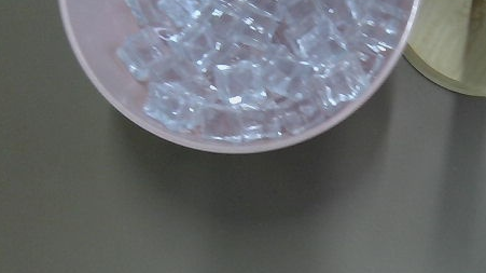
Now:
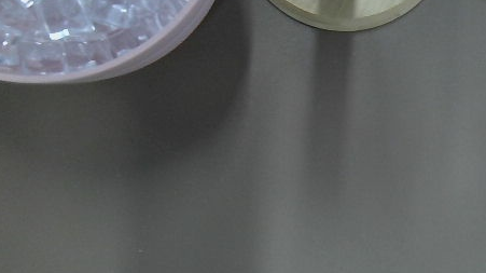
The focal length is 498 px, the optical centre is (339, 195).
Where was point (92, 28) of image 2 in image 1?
[262, 95]
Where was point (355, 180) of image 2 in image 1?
out of view
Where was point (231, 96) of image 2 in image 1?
[370, 155]
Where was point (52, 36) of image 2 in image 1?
[227, 102]
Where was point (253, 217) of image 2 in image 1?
[385, 271]
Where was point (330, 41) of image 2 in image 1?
[469, 106]
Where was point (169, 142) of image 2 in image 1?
[310, 196]
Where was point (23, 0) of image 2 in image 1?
[198, 66]
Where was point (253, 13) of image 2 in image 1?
[396, 76]
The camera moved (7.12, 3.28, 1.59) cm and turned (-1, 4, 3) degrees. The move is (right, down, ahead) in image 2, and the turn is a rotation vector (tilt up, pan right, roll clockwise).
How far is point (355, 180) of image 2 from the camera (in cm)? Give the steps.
Match in image 1: out of view, so can't triangulate
Estimated depth ≈ 35.2 cm
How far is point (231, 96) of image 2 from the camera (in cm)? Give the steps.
Match in image 1: (370, 155)
Lens distortion: small
With the camera's turn undone = (370, 155) rotated by (1, -4, -3) degrees = (333, 146)
Shift in x = 333 − 231 = 102 px
Pixels from centre = 333 − 339 = -6 px
Depth = (focal length × move right − pixels from centre × move ahead) ÷ shift = (498 × 7.12 − (-6) × 1.59) ÷ 102 = (3545.76 − (-9.54)) ÷ 102 = 3555.3 ÷ 102 = 34.9 cm
